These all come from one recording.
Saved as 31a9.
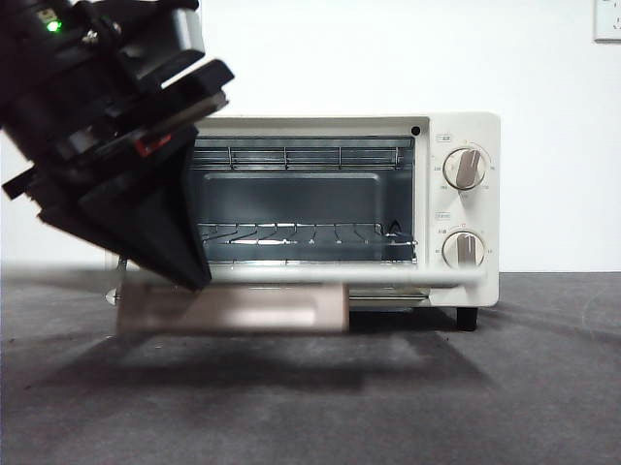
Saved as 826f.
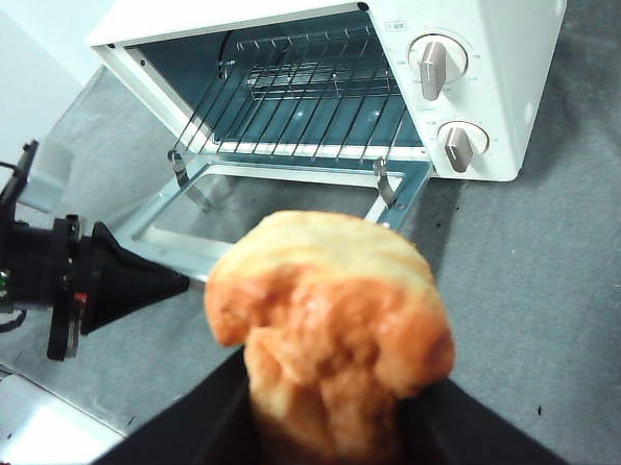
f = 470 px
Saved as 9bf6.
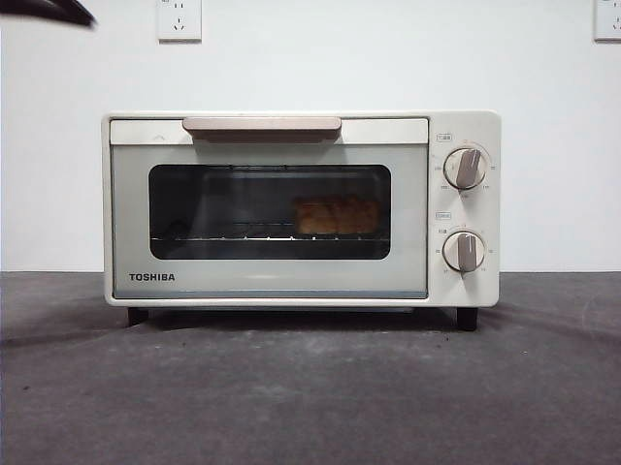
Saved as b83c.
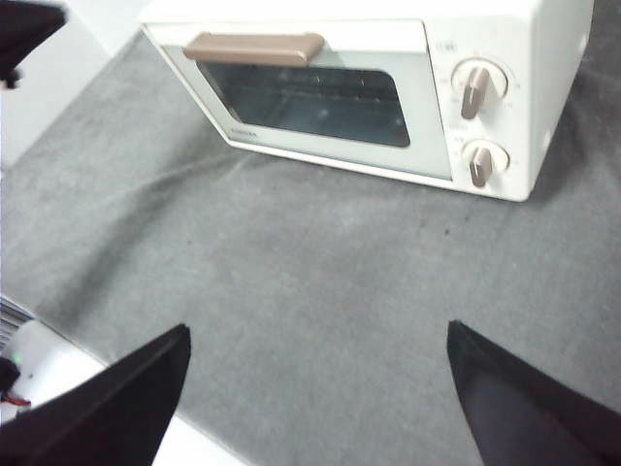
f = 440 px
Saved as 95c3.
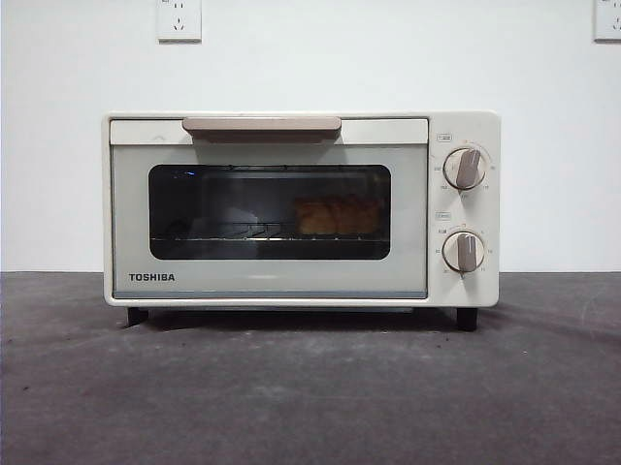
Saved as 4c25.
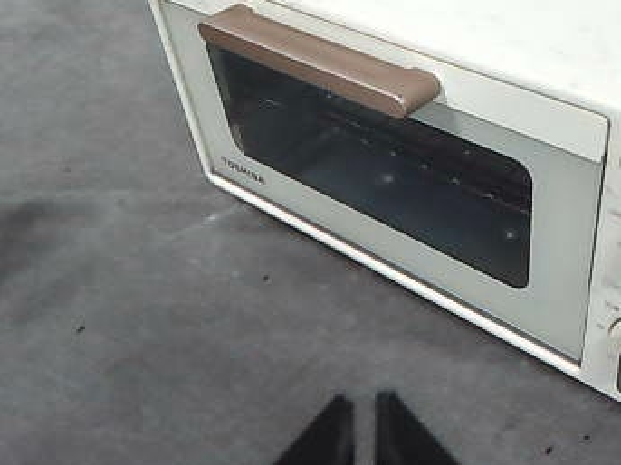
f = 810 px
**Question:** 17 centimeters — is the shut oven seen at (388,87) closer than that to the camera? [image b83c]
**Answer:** No.

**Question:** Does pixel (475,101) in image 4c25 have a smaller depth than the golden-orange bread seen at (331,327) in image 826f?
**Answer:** No.

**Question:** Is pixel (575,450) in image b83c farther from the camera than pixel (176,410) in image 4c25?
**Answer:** No.

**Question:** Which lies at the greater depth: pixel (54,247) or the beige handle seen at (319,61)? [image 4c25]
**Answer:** Pixel (54,247).

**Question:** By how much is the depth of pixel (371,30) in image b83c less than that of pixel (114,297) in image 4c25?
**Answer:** 25.5 centimeters.

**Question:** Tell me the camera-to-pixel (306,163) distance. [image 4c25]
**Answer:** 50.8 centimeters.

